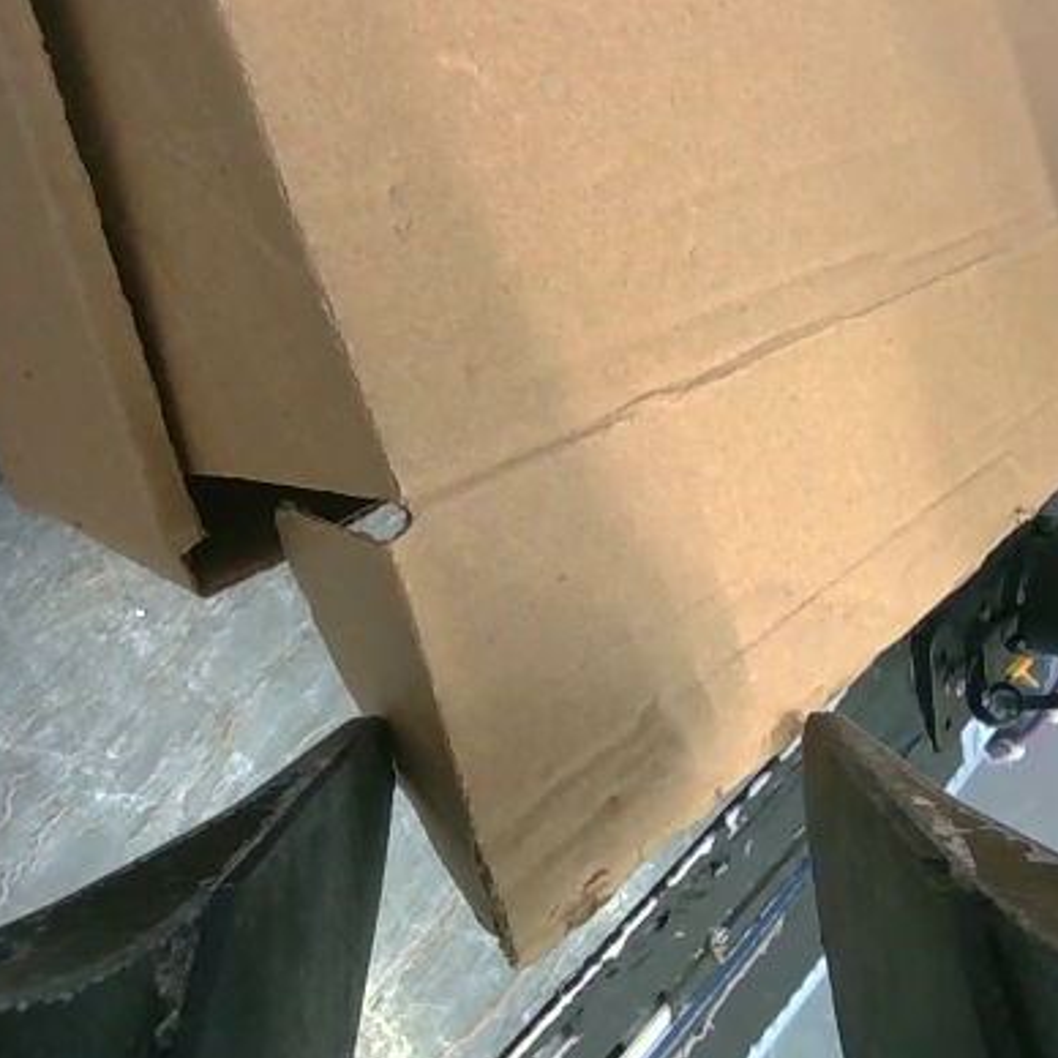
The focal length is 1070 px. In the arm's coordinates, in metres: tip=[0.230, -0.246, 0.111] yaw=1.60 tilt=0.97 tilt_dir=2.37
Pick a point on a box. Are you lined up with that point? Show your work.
Box: at (666, 274)
Going straight down, the gripper lands at: (583, 735)
Error right in the picture ≈ 0.011 m
Error up in the picture ≈ 0.062 m
Picture right, in the arm's axes = (cos(yaw), sin(yaw)) = (cos(1.60), sin(1.60)) = (-0.029, 1.000)
Picture up, in the arm's axes = (-sin(yaw), cos(yaw)) = (-1.000, -0.029)
Move = error right × picture right + error up × picture up = 0.011 × (-0.029, 1.000) + 0.062 × (-1.000, -0.029) = (-0.062, 0.009) m
Target = tip + move = (0.230, -0.246) + (-0.062, 0.009) = (0.168, -0.237) m
Length of the move = √((-0.062)² + 0.009²) = 0.063 m
Lined up (within 0.02 m)? 0.063 ≥ 0.02, so no
